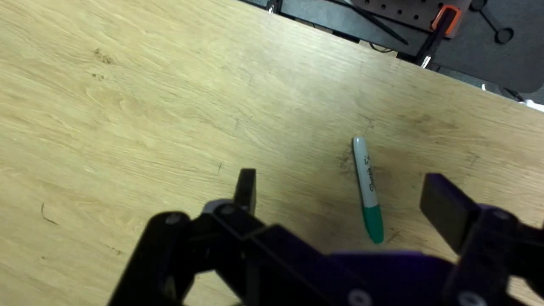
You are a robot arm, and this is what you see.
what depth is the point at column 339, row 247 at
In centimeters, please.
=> 41.4 cm or so.
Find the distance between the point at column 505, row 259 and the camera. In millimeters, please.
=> It's about 85 mm away.
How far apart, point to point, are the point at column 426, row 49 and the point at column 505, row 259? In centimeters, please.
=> Roughly 46.0 cm.
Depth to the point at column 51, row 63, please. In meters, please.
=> Approximately 0.410 m.
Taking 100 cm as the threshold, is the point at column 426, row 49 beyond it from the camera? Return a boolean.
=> false
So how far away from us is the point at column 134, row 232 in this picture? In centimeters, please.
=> About 45.6 cm from the camera.
